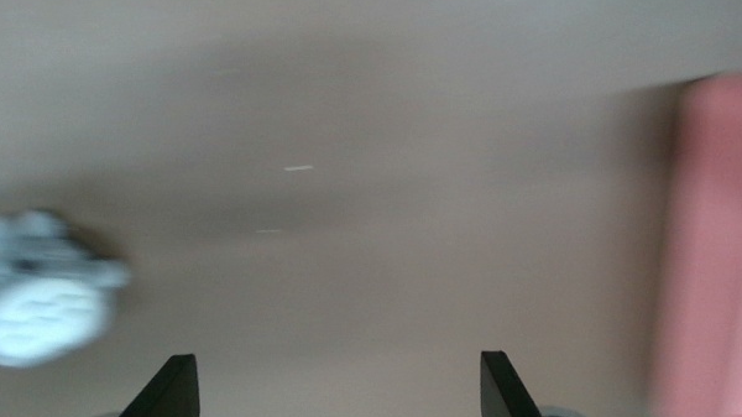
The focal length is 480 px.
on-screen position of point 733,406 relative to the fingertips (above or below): below
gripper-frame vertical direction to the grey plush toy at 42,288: down
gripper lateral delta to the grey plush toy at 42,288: 238 mm to the left
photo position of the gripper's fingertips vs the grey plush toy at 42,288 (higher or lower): lower
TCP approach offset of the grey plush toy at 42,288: 197 mm
